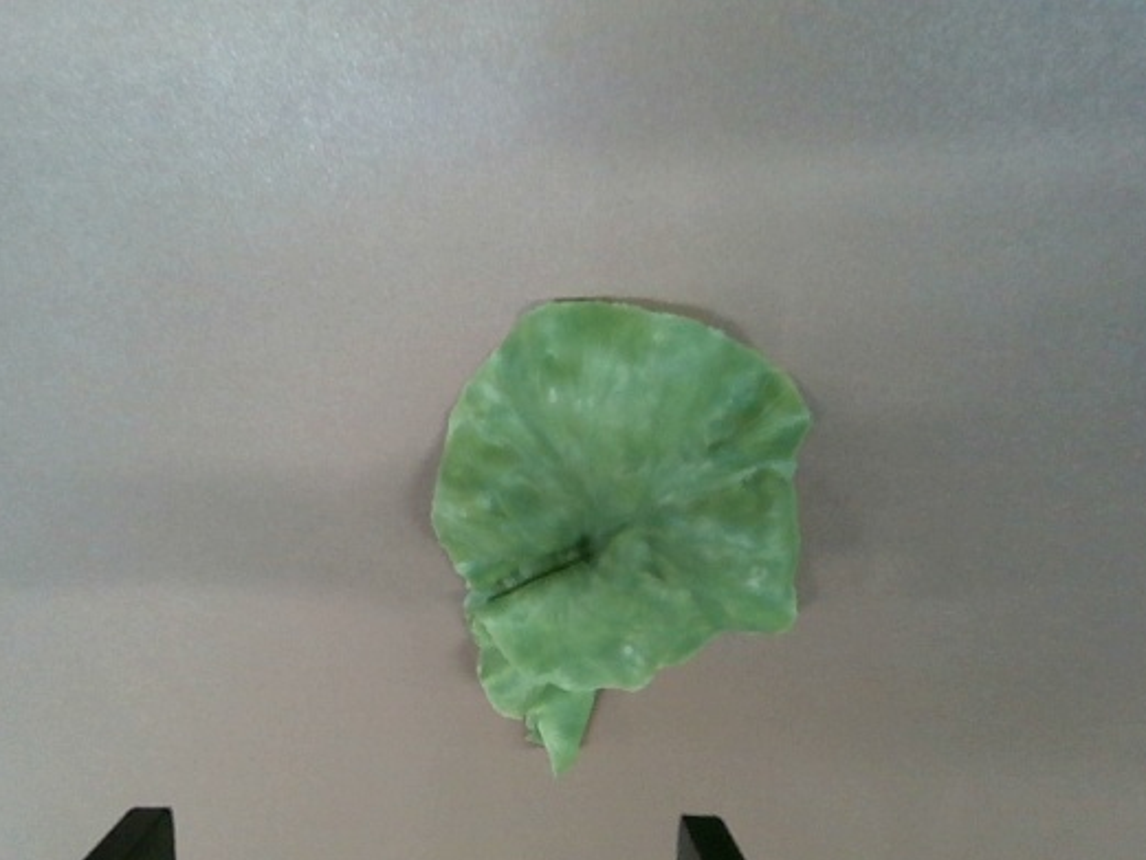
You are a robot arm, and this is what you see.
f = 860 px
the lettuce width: 108 mm
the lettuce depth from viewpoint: 237 mm
